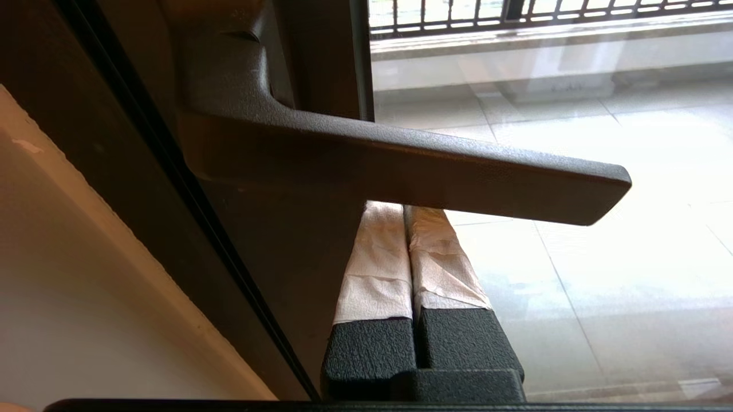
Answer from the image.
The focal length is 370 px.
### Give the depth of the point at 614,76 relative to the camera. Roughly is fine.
74 in

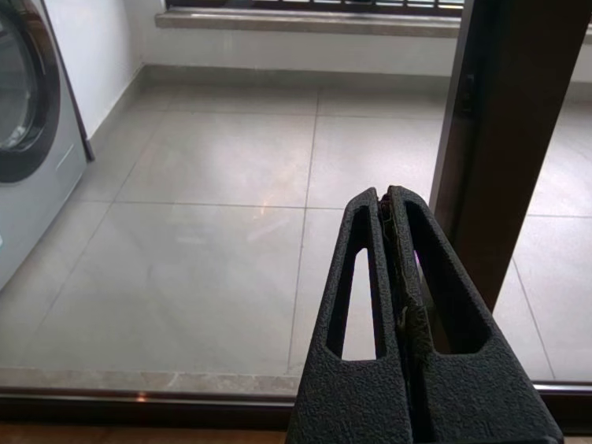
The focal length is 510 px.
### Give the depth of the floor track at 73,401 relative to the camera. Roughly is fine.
43 in

